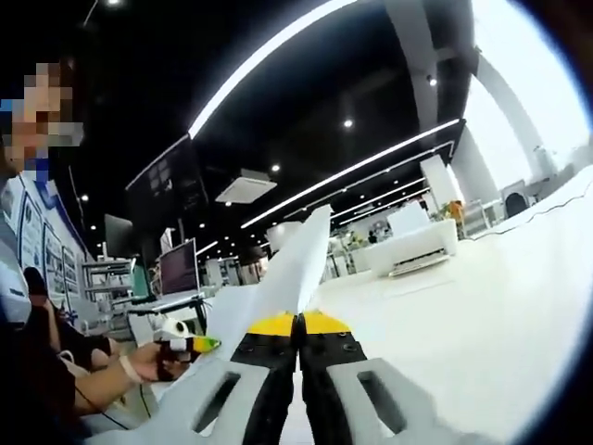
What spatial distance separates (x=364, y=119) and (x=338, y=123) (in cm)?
49.6

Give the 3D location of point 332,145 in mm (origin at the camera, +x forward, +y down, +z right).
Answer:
(3484, -1545, 672)

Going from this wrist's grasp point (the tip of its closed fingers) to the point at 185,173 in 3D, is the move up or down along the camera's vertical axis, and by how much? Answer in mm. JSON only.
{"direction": "up", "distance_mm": 285}

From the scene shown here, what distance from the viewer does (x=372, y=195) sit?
5510 mm

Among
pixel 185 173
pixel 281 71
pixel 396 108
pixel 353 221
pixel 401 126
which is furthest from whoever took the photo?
pixel 353 221

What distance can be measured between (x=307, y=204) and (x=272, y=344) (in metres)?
5.638

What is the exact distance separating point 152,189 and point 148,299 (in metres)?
0.944

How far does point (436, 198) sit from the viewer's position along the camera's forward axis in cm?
433.4

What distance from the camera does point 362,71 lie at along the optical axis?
6.294 feet

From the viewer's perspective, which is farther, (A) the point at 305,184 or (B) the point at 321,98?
(A) the point at 305,184

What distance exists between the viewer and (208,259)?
5185 millimetres

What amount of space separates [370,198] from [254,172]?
141.14 inches

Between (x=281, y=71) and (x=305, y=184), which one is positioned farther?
(x=305, y=184)

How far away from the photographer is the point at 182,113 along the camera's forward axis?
181.7cm

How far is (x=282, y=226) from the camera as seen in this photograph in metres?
5.570

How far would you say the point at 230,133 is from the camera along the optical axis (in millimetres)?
2540

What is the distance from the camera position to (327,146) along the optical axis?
137.43 inches

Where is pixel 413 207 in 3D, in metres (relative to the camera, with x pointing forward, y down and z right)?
(0.959, -0.104, 0.657)

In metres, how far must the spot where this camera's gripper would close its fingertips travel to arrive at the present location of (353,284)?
0.827

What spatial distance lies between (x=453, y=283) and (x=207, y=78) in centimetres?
251.4

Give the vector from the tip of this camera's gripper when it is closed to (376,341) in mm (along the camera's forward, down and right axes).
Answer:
(148, 146, 127)

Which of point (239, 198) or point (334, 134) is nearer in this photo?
point (334, 134)

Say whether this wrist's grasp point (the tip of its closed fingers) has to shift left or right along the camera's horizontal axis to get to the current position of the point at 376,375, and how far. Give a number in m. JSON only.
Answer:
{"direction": "right", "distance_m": 0.017}

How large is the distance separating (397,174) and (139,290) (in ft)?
21.077

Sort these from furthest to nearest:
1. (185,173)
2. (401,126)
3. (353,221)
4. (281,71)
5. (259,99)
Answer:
1. (353,221)
2. (401,126)
3. (259,99)
4. (281,71)
5. (185,173)

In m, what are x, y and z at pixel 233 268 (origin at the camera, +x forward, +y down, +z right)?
(5.040, 1.162, -1.743)

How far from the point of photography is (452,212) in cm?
231.5
